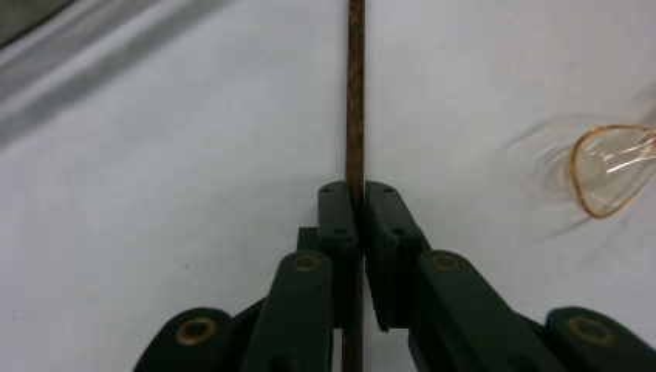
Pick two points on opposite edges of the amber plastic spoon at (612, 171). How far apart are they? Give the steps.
Physical span: about 3.0 cm
Edges: (612, 126), (612, 213)
Apparent span = 213 - 126 = 87 px
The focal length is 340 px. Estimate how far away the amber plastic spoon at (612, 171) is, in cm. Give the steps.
Depth = focal length * physical span / apparent span = 340 * 3.0 / 87 = 11.7 cm
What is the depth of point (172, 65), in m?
0.11
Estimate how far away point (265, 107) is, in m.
0.11
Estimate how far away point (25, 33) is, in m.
0.10
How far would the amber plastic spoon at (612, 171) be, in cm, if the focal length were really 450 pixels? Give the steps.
Depth = focal length * physical span / apparent span = 450 * 3.0 / 87 = 15.5 cm
